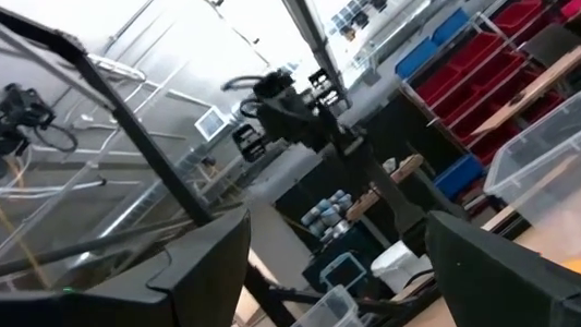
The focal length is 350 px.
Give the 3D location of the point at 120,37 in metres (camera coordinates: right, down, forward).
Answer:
(-1.408, -1.047, 2.973)

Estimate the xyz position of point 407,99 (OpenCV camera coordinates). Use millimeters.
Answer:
(1657, -903, 4891)

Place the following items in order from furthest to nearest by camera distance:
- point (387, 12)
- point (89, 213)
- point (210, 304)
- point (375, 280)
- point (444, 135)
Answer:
1. point (387, 12)
2. point (444, 135)
3. point (89, 213)
4. point (375, 280)
5. point (210, 304)

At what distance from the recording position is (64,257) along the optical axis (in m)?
3.624

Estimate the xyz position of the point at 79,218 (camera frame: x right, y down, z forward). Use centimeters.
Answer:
(-238.5, 62.2, 408.4)

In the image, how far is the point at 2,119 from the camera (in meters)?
2.528

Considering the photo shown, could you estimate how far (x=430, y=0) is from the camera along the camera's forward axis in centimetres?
490.3

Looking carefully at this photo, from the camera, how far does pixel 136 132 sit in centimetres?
85.4

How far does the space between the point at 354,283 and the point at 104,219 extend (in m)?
3.331

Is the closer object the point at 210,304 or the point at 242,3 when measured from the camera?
the point at 210,304

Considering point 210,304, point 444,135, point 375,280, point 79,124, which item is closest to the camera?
point 210,304

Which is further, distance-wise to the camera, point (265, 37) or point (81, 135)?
point (265, 37)

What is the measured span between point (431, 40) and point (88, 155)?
4.363 metres

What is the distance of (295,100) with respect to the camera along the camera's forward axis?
1.765 feet

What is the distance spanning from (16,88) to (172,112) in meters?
1.723

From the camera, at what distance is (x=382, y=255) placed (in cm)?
260.9

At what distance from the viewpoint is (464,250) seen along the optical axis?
8.2cm

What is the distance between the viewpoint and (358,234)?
289.8cm

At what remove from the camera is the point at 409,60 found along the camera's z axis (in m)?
4.763

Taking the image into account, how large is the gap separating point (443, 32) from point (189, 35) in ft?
10.842

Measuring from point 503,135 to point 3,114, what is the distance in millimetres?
4535

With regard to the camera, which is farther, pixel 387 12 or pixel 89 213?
pixel 387 12

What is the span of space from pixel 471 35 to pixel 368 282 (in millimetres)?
3720
